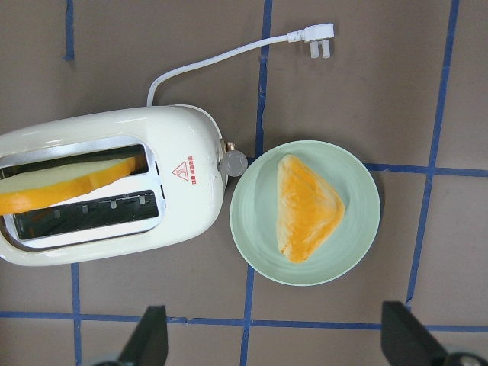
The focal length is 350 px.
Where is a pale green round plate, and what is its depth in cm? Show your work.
Pixel: (255, 198)
Edge pixels: (230, 213), (380, 213)
Size in pixels = 380 − 230 = 150 px
Actual size ≈ 19.9 cm
Depth = focal length × actual size / size in pixels = 350 × 19.9 / 150 = 46.4 cm
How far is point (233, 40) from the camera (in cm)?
44.2
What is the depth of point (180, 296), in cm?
50.4
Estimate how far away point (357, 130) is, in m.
0.470
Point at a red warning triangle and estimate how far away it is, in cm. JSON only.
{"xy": [180, 171], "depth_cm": 31.0}
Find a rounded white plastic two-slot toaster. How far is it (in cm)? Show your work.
Pixel: (165, 203)
Edge pixels: (104, 112), (126, 253)
Size in pixels = √((126 − 104)² + (253 − 112)²) = 143 px
Actual size ≈ 12.8 cm
Depth = focal length × actual size / size in pixels = 350 × 12.8 / 143 = 31.3 cm
